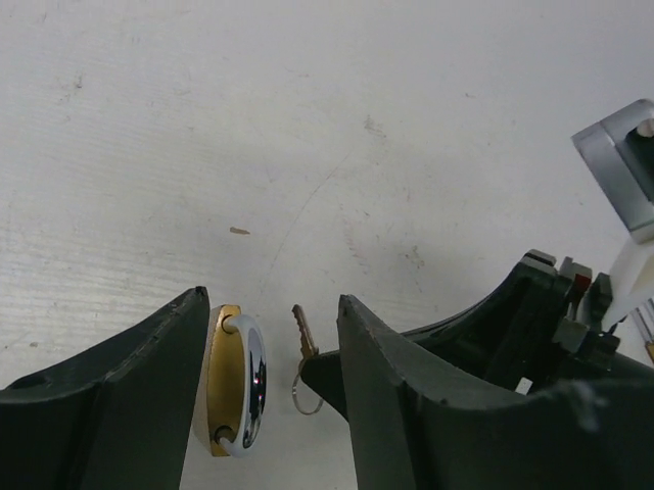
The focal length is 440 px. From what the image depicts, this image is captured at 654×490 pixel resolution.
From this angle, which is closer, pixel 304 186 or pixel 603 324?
pixel 603 324

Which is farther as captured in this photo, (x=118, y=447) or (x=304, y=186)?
(x=304, y=186)

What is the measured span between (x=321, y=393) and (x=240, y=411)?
4.5 cm

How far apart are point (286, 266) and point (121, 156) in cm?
11.7

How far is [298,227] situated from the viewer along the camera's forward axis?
11.19 inches

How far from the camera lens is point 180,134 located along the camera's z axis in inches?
10.38

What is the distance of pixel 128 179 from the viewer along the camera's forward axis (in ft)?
0.803

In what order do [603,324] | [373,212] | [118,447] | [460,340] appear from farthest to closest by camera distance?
[373,212], [460,340], [603,324], [118,447]

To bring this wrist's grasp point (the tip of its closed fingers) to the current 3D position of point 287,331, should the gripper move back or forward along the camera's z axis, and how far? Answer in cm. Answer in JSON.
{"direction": "forward", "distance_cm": 11.8}

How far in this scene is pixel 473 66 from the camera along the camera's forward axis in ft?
1.264

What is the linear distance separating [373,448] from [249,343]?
4.75 inches

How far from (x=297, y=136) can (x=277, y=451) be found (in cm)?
19.8

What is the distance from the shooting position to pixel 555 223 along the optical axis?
385 mm

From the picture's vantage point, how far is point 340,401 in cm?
21.1

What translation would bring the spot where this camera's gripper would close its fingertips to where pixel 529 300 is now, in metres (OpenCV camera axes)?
(0.085, -0.001, 0.001)

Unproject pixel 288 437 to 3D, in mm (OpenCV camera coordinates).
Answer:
(-22, 111, 252)

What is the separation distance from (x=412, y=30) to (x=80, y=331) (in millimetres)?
329

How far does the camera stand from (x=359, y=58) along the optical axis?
1.100 feet

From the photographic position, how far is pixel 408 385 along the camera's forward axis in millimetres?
73

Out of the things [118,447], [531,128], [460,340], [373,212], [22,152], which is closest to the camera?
[118,447]

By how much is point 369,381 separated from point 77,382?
2.08 inches

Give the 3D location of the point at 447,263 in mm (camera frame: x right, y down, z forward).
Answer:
(86, 14, 328)

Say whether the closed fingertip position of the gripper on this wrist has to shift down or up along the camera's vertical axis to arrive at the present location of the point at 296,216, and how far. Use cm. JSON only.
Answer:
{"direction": "up", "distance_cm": 3.7}

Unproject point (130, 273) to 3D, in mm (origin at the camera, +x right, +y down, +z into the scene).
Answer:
(-109, 15, 235)

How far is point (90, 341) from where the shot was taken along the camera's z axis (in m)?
0.219

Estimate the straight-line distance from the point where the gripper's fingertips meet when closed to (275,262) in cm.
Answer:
12.5

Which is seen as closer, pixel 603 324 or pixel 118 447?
pixel 118 447
